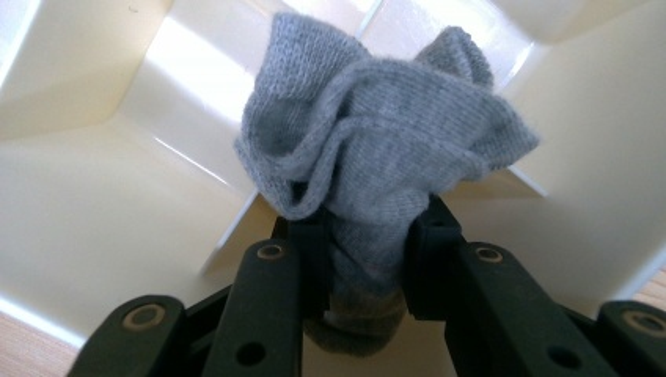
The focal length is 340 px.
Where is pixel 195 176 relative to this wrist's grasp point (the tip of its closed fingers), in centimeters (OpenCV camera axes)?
(-5.8, -1.1, 0.9)

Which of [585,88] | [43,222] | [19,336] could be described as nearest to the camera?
[43,222]

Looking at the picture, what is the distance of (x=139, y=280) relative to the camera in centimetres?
7.2

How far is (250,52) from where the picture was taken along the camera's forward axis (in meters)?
0.116

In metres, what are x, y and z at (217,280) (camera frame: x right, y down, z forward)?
(-0.029, 0.024, 0.087)

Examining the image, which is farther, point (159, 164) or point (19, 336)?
point (19, 336)

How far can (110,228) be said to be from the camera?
3.12 inches

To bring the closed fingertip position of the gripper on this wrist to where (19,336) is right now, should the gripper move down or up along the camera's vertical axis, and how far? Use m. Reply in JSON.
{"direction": "down", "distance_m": 0.057}

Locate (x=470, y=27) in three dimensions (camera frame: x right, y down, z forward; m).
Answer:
(0.047, -0.055, 0.116)

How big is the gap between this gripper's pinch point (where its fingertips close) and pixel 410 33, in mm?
62

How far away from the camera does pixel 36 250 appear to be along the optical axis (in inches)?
2.47

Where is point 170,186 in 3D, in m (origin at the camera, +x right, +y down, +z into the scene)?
(-0.053, -0.001, 0.112)

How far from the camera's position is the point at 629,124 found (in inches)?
2.84

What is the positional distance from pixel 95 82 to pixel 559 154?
0.129 metres

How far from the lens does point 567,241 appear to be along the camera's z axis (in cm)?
6.9

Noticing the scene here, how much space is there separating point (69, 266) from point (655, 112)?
0.119 meters

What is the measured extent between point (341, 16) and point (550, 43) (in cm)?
7.2

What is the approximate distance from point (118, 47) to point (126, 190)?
0.043 m

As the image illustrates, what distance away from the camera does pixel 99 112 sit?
110 millimetres

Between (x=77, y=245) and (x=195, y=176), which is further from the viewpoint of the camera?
(x=195, y=176)

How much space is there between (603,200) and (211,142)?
11.4 cm

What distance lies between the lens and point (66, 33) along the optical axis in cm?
7.9

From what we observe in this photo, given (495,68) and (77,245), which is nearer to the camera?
(77,245)

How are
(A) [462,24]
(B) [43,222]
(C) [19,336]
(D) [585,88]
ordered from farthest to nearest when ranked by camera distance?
1. (C) [19,336]
2. (A) [462,24]
3. (D) [585,88]
4. (B) [43,222]

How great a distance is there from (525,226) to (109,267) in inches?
3.68

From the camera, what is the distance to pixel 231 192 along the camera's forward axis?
12.6 centimetres

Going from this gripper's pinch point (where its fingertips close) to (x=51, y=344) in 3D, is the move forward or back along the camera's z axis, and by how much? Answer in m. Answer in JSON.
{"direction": "forward", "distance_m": 0.035}
